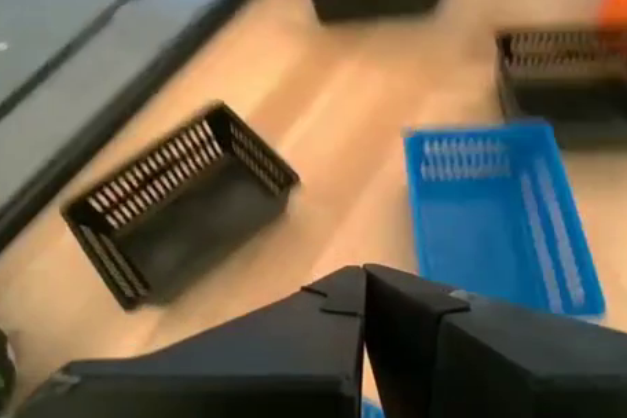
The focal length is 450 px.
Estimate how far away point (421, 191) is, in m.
0.410
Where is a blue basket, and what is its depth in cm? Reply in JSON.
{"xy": [502, 249], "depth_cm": 37.9}
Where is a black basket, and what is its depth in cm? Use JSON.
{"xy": [189, 200], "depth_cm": 41.6}
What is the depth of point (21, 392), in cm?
34.4
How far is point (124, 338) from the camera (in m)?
0.361
